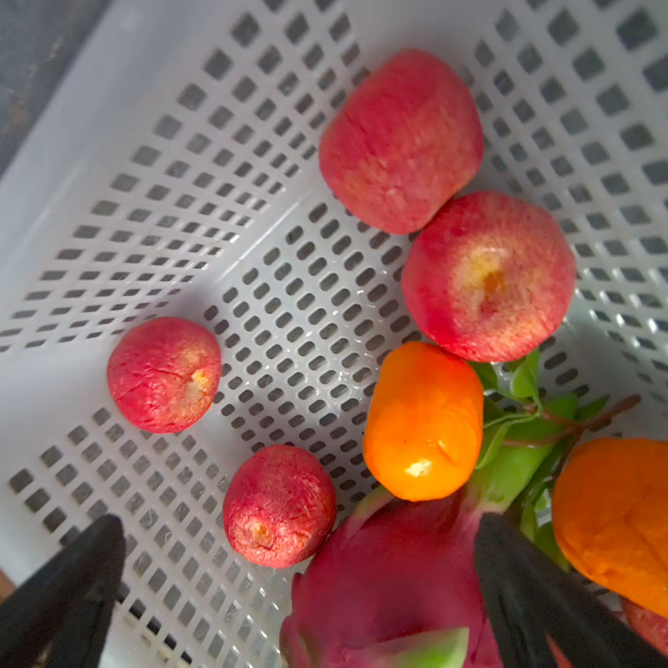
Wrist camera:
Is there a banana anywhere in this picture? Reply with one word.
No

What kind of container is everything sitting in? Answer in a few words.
A white perforated plastic basket

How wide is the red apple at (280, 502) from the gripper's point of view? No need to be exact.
Approx. 53 millimeters.

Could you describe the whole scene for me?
The view looks down into a white plastic basket with many small holes, holding several red, apple-like fruits with wrinkled skin, two orange fruits and a pink dragon fruit with green tips. Some small green leaves on a brown stem lie between the orange fruits. Two dark gripper fingers reach in from the bottom of the picture.

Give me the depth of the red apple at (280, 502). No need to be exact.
Approx. 178 millimeters.

